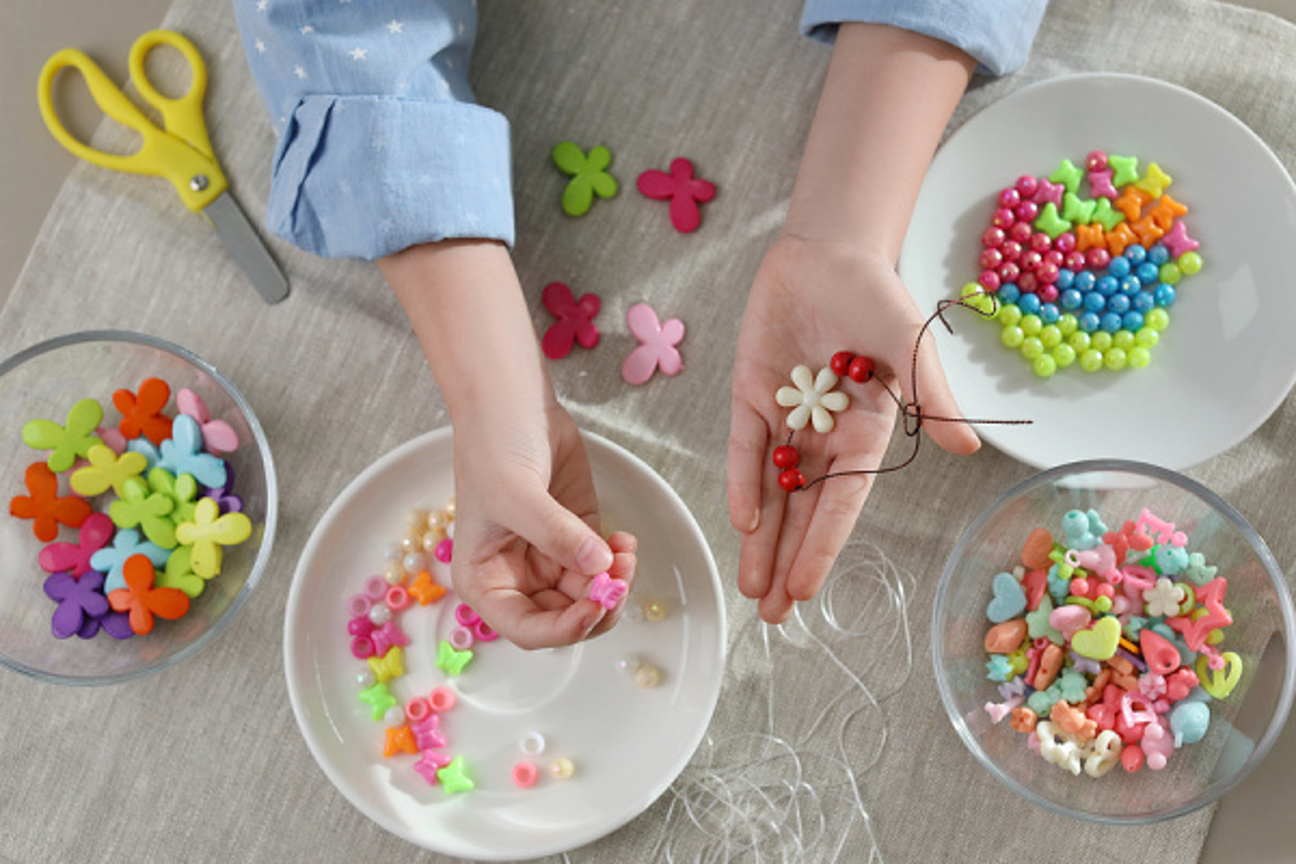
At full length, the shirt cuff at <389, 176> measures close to 0.09 m.
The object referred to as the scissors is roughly 0.13 m long.
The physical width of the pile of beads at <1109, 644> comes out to 0.10 m.
